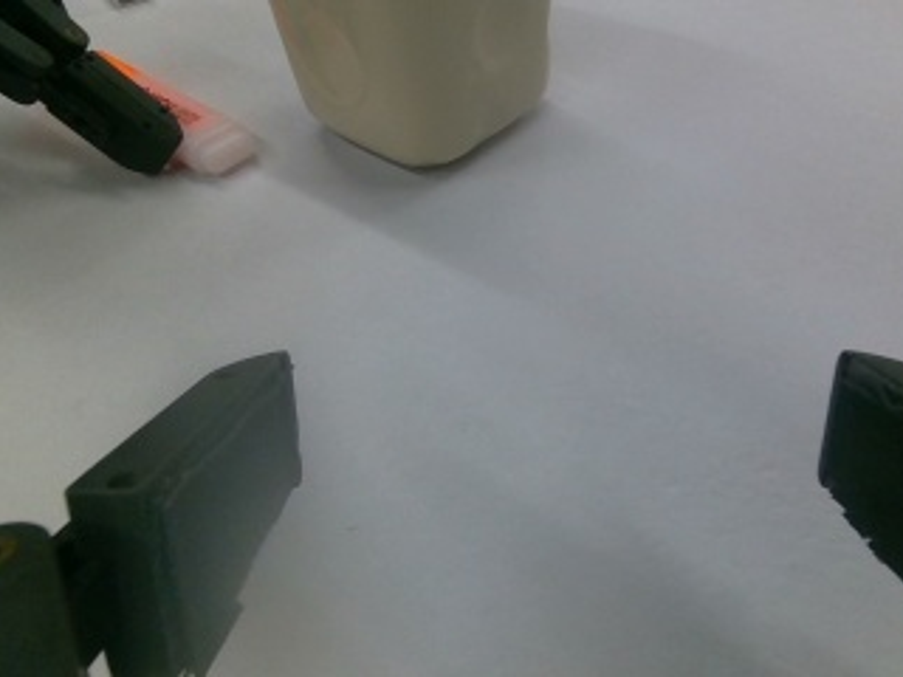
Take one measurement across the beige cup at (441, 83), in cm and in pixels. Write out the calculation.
Actual size ≈ 9.4 cm
Edges: (297, 83), (546, 83)
Apparent size = 546 − 297 = 249 px
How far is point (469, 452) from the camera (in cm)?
15.5
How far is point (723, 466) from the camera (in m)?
0.149
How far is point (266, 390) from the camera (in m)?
0.083
